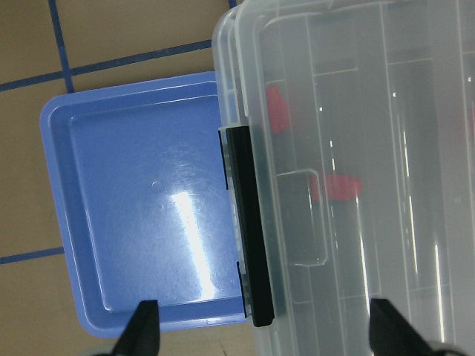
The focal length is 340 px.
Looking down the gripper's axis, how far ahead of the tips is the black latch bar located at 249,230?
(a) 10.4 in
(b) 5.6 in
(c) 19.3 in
(b)
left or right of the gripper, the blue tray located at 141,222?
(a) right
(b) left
(b)
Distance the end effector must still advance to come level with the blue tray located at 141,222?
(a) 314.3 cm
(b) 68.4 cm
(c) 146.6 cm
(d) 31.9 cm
(d)
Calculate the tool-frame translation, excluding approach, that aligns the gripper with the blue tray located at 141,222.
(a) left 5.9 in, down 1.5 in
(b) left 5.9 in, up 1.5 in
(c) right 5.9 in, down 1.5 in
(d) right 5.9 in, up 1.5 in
(a)
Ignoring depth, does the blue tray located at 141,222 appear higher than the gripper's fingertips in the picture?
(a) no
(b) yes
(b)
